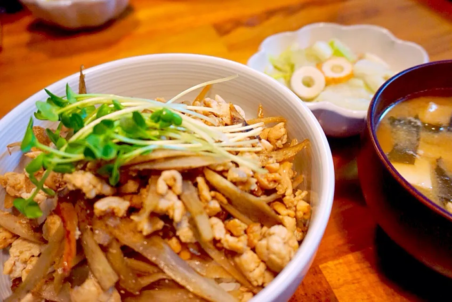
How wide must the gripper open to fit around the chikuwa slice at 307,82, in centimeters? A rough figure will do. 2 cm
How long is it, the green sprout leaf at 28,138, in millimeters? 14 mm
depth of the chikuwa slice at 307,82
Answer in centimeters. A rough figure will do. 32 cm
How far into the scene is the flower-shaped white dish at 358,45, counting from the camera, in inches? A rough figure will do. 14 in
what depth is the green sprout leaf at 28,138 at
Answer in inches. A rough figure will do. 8 in
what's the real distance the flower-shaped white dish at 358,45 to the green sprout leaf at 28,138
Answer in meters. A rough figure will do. 0.24 m
